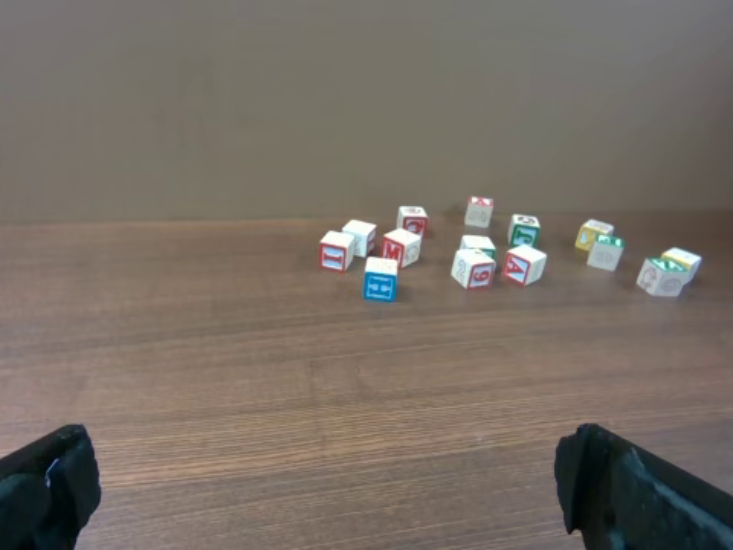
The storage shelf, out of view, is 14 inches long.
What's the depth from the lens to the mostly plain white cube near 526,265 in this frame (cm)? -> 52 cm, roughly.
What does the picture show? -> Small letter and number cubes are scattered on a brown wood-grain surface, with two dark gripper fingers at the lower edges.
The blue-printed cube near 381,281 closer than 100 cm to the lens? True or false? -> True
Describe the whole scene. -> A brown wood-grain surface stretches back to a plain grey-brown wall. Small white cubes printed in red, blue, green and yellow lie in loose groups towards the back, from the middle to the right. Two dark gripper fingers reach in from the bottom left and bottom right corners.
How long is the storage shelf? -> The storage shelf is 14 inches long.
